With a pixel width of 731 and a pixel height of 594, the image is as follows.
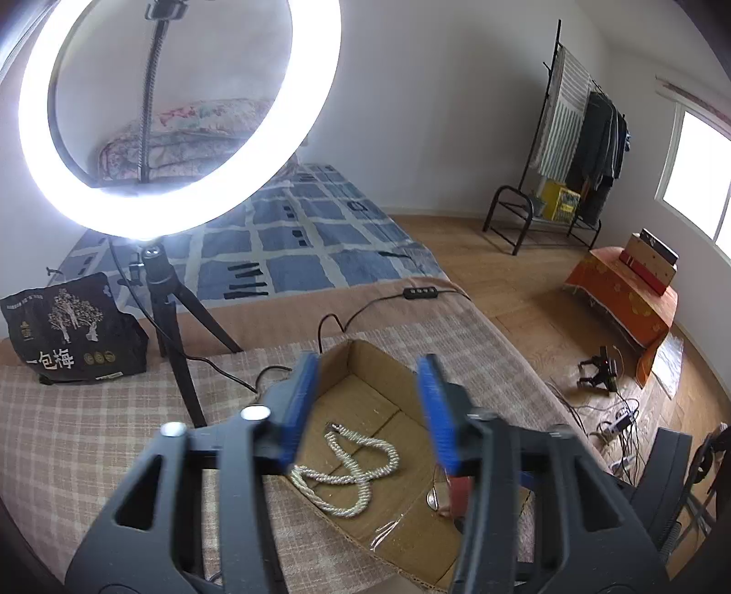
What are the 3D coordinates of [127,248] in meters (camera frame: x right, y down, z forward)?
(-0.587, -0.098, 0.499)

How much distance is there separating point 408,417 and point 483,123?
1880 millimetres

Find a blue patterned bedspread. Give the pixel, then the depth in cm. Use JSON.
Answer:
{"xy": [292, 238], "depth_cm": 65.2}

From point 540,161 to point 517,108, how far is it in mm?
516

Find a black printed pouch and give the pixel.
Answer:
(68, 329)

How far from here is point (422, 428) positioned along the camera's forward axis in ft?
0.973

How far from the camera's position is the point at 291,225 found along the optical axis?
0.704 metres

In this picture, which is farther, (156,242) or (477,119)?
(477,119)

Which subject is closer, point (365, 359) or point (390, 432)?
point (390, 432)

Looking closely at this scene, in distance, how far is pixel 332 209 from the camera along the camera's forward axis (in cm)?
84.1

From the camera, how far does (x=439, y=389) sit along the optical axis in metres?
0.091

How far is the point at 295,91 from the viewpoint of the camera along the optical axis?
0.465 feet

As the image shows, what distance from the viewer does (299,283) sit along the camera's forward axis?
511mm

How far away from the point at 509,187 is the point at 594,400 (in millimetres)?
1345

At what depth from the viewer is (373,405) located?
1.024ft

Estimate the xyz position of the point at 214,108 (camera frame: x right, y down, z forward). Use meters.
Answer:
(-0.475, -0.558, 0.648)

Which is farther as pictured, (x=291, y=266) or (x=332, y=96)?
(x=332, y=96)

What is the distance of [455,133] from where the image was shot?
150.8 cm

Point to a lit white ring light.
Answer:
[178,114]

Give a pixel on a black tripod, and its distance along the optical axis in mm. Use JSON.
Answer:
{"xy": [173, 320], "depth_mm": 219}

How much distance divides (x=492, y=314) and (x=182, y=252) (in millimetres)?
1087
